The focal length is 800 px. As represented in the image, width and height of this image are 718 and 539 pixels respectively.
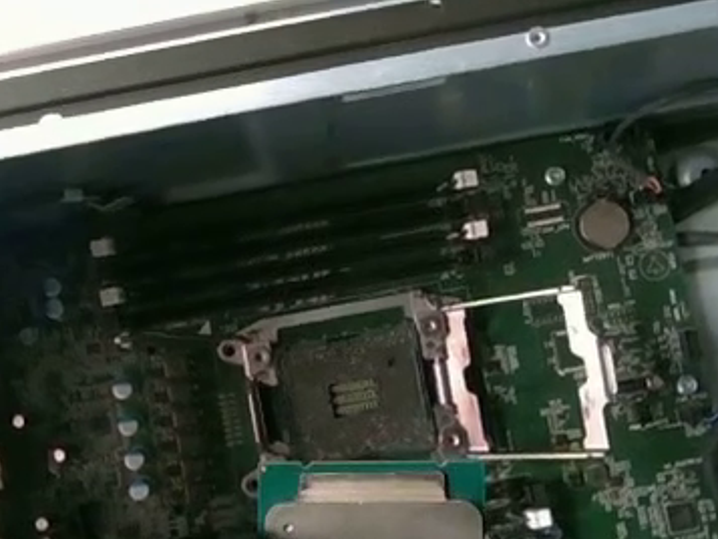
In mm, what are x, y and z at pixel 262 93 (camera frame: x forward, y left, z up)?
(184, 23, 41)

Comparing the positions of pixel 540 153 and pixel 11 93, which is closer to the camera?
pixel 11 93

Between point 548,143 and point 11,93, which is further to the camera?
point 548,143

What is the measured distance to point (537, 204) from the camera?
335 mm

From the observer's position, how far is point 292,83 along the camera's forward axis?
0.184 metres

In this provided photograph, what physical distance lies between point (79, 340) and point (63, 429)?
37mm

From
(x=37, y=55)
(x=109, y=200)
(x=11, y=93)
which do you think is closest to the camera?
(x=11, y=93)

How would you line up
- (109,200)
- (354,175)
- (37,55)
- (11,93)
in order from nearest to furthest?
(11,93)
(109,200)
(354,175)
(37,55)

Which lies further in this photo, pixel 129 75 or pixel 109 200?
pixel 109 200

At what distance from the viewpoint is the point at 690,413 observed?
32.9cm

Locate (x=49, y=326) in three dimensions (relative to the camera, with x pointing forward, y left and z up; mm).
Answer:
(327, 129, -24)

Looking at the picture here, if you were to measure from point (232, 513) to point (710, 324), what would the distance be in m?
0.216

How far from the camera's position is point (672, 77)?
27.7cm

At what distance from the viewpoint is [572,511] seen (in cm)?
32.8

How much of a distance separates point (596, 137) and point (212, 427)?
19.9cm

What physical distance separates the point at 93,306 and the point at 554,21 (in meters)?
0.222

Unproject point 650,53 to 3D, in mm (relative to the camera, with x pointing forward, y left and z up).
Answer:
(233, -84, 63)

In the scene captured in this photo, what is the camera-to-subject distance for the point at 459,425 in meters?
0.321

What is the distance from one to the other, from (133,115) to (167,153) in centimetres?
8.4

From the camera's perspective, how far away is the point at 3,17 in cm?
35.7

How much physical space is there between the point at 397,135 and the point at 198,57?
115mm

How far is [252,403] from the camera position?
1.052 feet

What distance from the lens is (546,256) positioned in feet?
1.094
